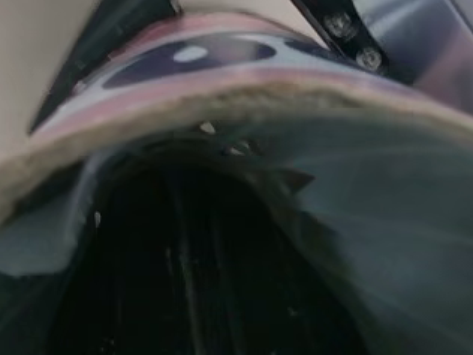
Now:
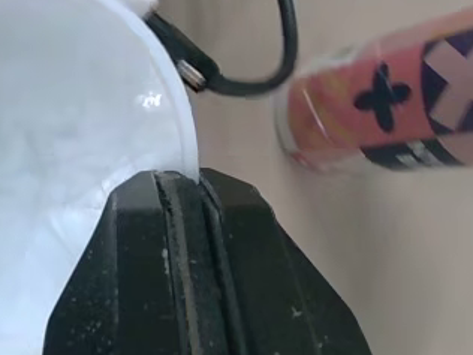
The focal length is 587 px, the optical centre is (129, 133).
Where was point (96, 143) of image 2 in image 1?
out of view
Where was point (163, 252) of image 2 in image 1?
on the gripper
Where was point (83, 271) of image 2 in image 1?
on the gripper
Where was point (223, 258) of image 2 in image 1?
on the gripper
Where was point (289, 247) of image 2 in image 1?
on the gripper
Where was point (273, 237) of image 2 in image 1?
on the gripper
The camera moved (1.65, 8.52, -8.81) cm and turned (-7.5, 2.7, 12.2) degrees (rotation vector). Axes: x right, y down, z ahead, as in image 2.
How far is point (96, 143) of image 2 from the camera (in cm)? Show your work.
In image 1: out of view, so can't triangulate
Estimated depth ≈ 10.8 cm
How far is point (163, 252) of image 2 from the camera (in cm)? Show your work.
In image 1: it moves with the camera, so can't triangulate
Estimated depth ≈ 6.8 cm
